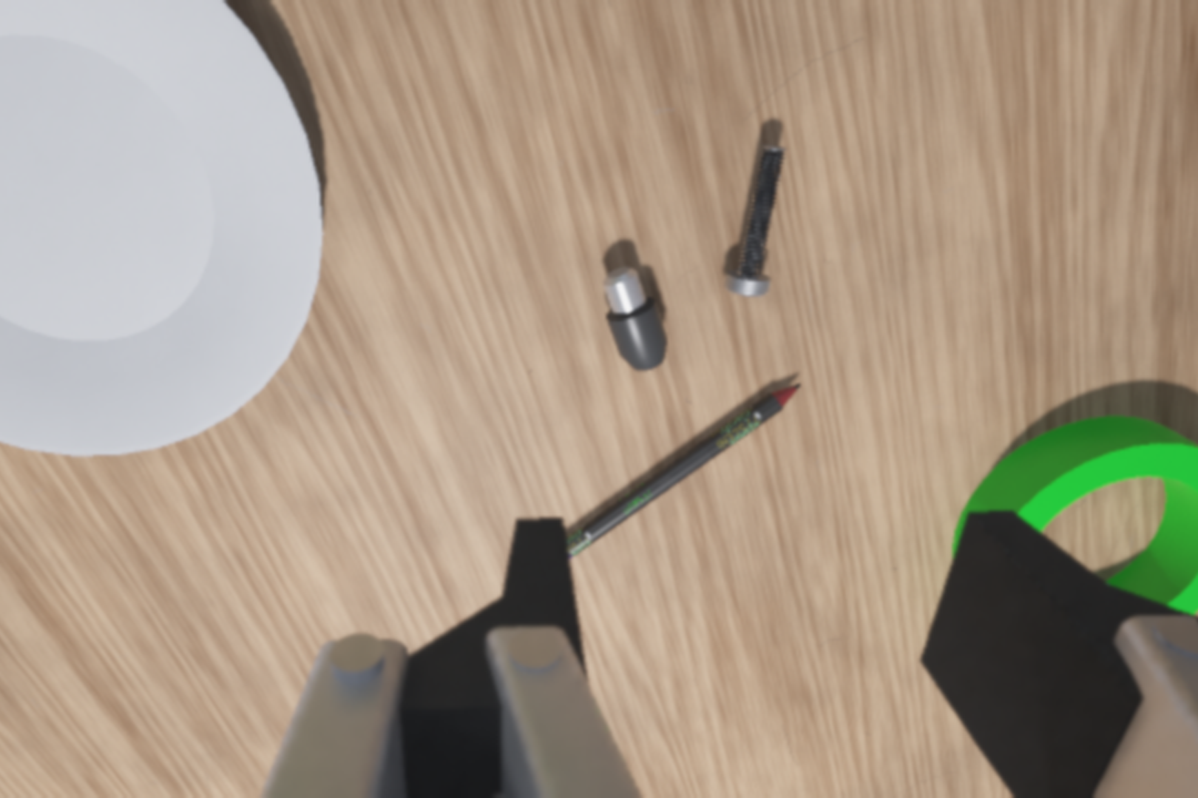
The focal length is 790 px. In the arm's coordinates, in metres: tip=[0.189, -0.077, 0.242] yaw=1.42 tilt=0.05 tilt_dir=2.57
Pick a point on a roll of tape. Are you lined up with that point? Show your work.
Roll of tape: at (1105, 459)
Going straight down, the gripper lands at: (562, 229)
Offset right in the picture ≈ 0.203 m
Offset up in the picture ≈ -0.082 m
Picture right, in the arm's axes = (cos(yaw), sin(yaw)) = (cos(1.42), sin(1.42)) = (0.150, 0.989)
Picture up, in the arm's axes = (-sin(yaw), cos(yaw)) = (-0.989, 0.150)
Move = offset right · picture right + offset up · picture up = 0.203 · (0.150, 0.989) + (-0.082) · (-0.989, 0.150) = (0.112, 0.188) m
Target = tip + move = (0.189, -0.077) + (0.112, 0.188) = (0.301, 0.111) m
Length of the move = √(0.112² + 0.188²) = 0.219 m
Lined up (within 0.02 m)? 0.219 ≥ 0.02, so no
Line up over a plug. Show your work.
Plug: at (635, 322)
Going straight down, the gripper lands at: (562, 229)
Offset right in the picture ≈ 0.023 m
Offset up in the picture ≈ -0.028 m
Picture right, in the arm's axes = (cos(yaw), sin(yaw)) = (cos(1.42), sin(1.42)) = (0.150, 0.989)
Picture up, in the arm's axes = (-sin(yaw), cos(yaw)) = (-0.989, 0.150)
Move = offset right · picture right + offset up · picture up = 0.023 · (0.150, 0.989) + (-0.028) · (-0.989, 0.150) = (0.031, 0.019) m
Target = tip + move = (0.189, -0.077) + (0.031, 0.019) = (0.220, -0.058) m
Length of the move = √(0.031² + 0.019²) = 0.036 m
Lined up before moving (within 0.02 m)? 0.036 ≥ 0.02, so no
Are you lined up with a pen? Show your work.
Pen: at (679, 468)
Going straight down, the gripper lands at: (562, 229)
Offset right in the picture ≈ 0.047 m
Offset up in the picture ≈ -0.092 m
Picture right, in the arm's axes = (cos(yaw), sin(yaw)) = (cos(1.42), sin(1.42)) = (0.150, 0.989)
Picture up, in the arm's axes = (-sin(yaw), cos(yaw)) = (-0.989, 0.150)
Move = offset right · picture right + offset up · picture up = 0.047 · (0.150, 0.989) + (-0.092) · (-0.989, 0.150) = (0.098, 0.033) m
Target = tip + move = (0.189, -0.077) + (0.098, 0.033) = (0.287, -0.044) m
Length of the move = √(0.098² + 0.033²) = 0.103 m
Lined up (within 0.02 m)? 0.103 ≥ 0.02, so no
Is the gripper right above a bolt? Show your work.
Bolt: at (757, 229)
Going straight down, the gripper lands at: (562, 229)
Offset right in the picture ≈ 0.064 m
Offset up in the picture ≈ 0.002 m
Picture right, in the arm's axes = (cos(yaw), sin(yaw)) = (cos(1.42), sin(1.42)) = (0.150, 0.989)
Picture up, in the arm's axes = (-sin(yaw), cos(yaw)) = (-0.989, 0.150)
Move = offset right · picture right + offset up · picture up = 0.064 · (0.150, 0.989) + 0.002 · (-0.989, 0.150) = (0.008, 0.064) m
Target = tip + move = (0.189, -0.077) + (0.008, 0.064) = (0.197, -0.013) m
Length of the move = √(0.008² + 0.064²) = 0.064 m
Lined up (within 0.02 m)? 0.064 ≥ 0.02, so no
